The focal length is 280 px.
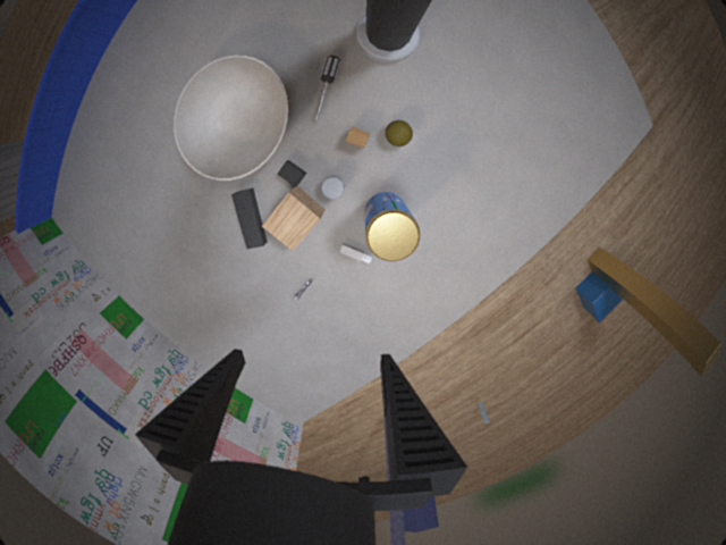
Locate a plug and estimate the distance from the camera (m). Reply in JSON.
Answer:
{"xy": [355, 253], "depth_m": 0.453}

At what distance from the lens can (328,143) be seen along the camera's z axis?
38.5cm

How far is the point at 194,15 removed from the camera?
0.263 m

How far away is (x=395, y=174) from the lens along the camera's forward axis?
40.6 centimetres

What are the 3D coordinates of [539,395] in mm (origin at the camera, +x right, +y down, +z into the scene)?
(1642, 1146, 2067)

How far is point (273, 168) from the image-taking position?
0.400 metres

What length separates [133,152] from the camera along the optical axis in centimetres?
36.6

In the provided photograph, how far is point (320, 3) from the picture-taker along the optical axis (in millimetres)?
278

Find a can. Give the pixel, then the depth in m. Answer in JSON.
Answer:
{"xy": [390, 227], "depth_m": 0.319}

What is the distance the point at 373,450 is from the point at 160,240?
8.790ft

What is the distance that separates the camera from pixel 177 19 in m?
0.261

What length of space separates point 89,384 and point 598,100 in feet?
3.685

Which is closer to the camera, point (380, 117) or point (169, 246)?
point (380, 117)

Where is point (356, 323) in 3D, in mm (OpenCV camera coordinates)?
(-12, 97, 530)

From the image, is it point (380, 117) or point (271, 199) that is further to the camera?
point (271, 199)

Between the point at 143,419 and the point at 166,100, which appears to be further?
the point at 143,419

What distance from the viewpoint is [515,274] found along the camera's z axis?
1.491m

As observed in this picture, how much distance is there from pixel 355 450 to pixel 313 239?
2619 millimetres

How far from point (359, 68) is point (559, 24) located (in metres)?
0.387

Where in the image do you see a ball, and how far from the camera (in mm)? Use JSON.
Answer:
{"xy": [398, 133], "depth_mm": 343}

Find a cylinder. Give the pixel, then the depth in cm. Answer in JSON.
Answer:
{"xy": [334, 186], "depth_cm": 38.5}

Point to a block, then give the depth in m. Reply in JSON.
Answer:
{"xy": [294, 218], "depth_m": 0.379}
